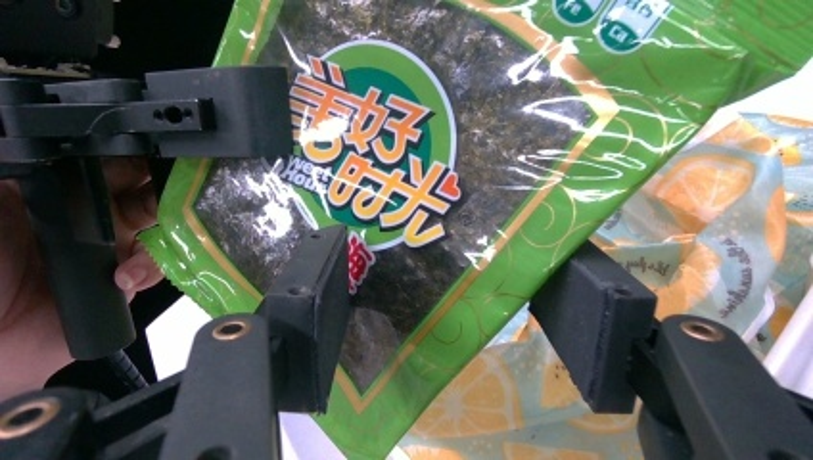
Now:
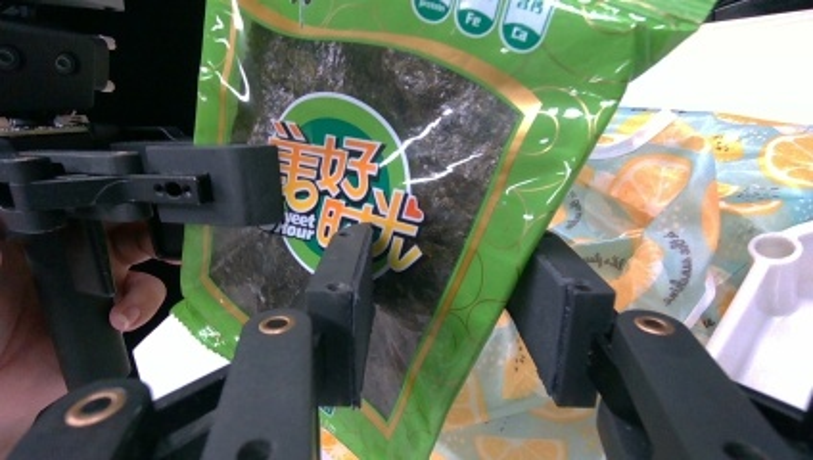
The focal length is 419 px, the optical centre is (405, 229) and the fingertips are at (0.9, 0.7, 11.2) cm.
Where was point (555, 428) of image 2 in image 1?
[592, 439]
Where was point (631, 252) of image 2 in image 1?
[681, 258]
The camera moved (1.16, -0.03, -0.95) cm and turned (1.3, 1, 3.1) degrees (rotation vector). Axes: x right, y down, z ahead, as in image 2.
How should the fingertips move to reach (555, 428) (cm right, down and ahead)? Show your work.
Match in image 1: (592, 439)
Lens distortion: small
Without the rotation = (592, 439) rotated by (-1.3, -1, -3.1) degrees = (597, 439)
Shift in x = 597 - 555 = 42 px
Pixels from centre = 597 - 405 = 192 px
Depth = (focal length × move right - pixels from centre × move ahead) / shift = (419 × 1.16 - 192 × (-0.95)) / 42 = (486.04 - (-182.4)) / 42 = 668.44 / 42 = 15.9 cm
Right of the camera = (x - centre x) × depth / focal length = (555 - 405) × 15.9 / 419 = 5.7 cm
Down from the camera = (y - centre y) × depth / focal length = (428 - 229) × 15.9 / 419 = 7.6 cm
From the fingertips = (right, down, depth) - fingertips = (5.7, 7.6, 15.9) - (0.9, 0.7, 11.2) = (4.8, 6.9, 4.7) cm
Between the fingers? no
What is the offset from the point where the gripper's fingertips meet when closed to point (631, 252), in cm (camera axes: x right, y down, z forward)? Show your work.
Match in image 1: (681, 258)
Lens distortion: small
Without the rotation = (681, 258) rotated by (-1.3, -1, -3.1) degrees = (672, 253)
Shift in x = 672 - 631 = 41 px
Pixels from centre = 672 - 405 = 267 px
Depth = (focal length × move right - pixels from centre × move ahead) / shift = (419 × 1.16 - 267 × (-0.95)) / 41 = (486.04 - (-253.65)) / 41 = 739.69 / 41 = 18.0 cm
Right of the camera = (x - centre x) × depth / focal length = (631 - 405) × 18.0 / 419 = 9.7 cm
Down from the camera = (y - centre y) × depth / focal length = (252 - 229) × 18.0 / 419 = 1.0 cm
From the fingertips = (right, down, depth) - fingertips = (9.7, 1.0, 18.0) - (0.9, 0.7, 11.2) = (8.8, 0.3, 6.8) cm
Between the fingers? no
